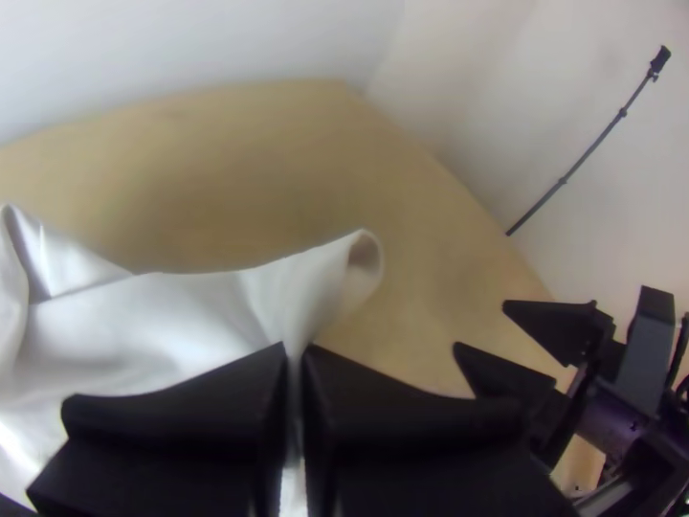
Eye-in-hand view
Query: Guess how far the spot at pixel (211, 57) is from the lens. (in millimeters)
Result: It's 419 millimeters away.
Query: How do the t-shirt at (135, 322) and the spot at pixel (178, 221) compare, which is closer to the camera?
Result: I'd say the t-shirt at (135, 322).
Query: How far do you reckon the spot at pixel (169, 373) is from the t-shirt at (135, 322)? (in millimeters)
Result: I'd say 40 millimeters.
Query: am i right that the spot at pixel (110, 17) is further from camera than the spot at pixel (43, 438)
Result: yes
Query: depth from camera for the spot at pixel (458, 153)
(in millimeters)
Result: 1591 millimeters, roughly.
